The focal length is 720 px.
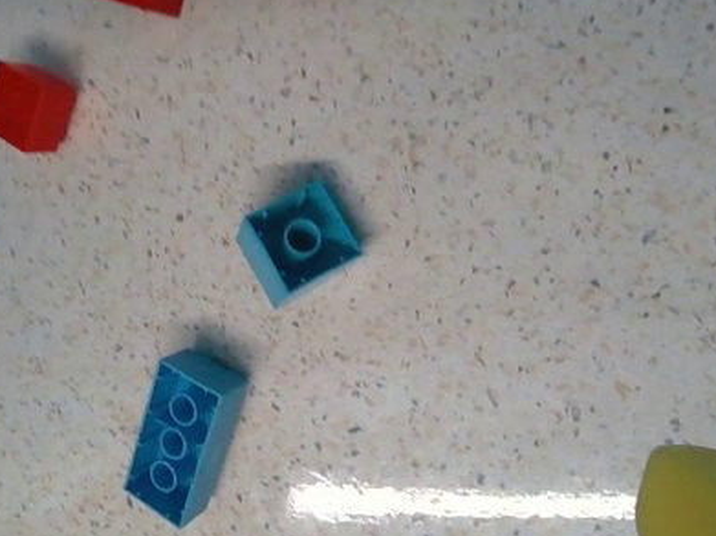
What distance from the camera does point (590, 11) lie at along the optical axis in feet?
0.74

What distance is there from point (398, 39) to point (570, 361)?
0.12 meters

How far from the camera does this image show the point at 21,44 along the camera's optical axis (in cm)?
31.4

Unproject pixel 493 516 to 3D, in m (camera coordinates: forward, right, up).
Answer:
(0.262, 0.046, -0.086)

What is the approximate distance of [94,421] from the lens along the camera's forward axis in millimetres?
329

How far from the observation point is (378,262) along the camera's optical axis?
264 mm

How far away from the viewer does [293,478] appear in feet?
0.96

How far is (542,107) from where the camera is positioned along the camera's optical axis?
0.23 m

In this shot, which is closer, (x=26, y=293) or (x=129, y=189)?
(x=129, y=189)

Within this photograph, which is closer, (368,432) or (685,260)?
(685,260)

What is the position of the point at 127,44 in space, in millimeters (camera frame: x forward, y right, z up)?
(291, -98, 95)

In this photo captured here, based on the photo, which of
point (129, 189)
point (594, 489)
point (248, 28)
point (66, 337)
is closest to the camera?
point (594, 489)

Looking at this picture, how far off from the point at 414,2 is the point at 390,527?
19.1 cm

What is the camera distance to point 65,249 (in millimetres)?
321

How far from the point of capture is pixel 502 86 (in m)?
0.24

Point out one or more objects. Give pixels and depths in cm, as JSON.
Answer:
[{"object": "long blue lego", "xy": [184, 436], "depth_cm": 28.1}, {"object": "square blue lego", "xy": [301, 242], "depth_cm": 25.7}]

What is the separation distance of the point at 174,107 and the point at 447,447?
0.556 ft

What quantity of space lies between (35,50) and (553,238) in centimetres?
24.1
